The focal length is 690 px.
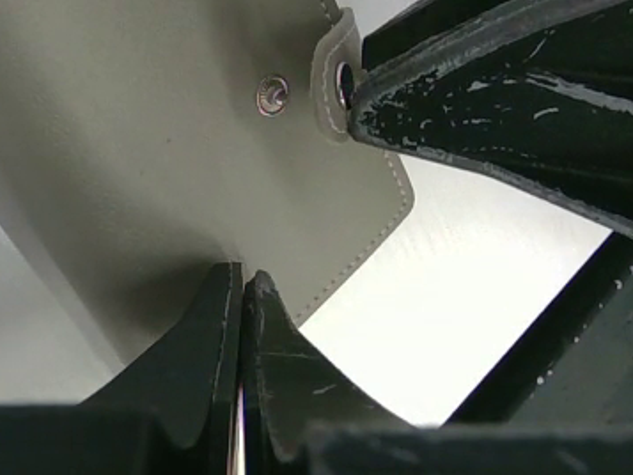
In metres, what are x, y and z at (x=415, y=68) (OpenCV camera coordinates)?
(0.018, -0.031, 0.127)

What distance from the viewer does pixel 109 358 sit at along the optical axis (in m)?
0.144

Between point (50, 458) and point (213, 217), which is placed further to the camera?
point (213, 217)

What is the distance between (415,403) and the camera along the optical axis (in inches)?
8.71

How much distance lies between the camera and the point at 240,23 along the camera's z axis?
13.5 centimetres

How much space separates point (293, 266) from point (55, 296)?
0.054 metres

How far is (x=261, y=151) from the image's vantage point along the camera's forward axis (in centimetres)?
14.6

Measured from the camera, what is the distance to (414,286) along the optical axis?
0.210 meters

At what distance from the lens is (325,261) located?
0.169m

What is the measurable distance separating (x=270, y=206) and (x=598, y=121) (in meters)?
0.066

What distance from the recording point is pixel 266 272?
0.509 feet

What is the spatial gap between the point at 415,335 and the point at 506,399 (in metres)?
0.059

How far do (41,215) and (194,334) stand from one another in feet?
0.136

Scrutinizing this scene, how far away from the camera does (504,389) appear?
9.93 inches

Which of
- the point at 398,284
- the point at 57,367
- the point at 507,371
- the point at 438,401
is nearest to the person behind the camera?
the point at 57,367

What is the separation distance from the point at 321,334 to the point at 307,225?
1.58 inches

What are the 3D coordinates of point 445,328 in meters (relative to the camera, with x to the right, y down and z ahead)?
(0.040, 0.028, 0.223)

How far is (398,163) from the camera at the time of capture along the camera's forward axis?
17.6 cm

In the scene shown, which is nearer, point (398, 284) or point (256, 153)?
point (256, 153)

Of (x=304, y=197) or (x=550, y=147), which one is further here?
(x=304, y=197)

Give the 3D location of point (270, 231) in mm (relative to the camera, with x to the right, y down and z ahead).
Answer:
(-11, -1, 154)

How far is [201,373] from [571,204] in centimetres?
7.9

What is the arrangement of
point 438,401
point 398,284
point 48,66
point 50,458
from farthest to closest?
1. point 438,401
2. point 398,284
3. point 48,66
4. point 50,458
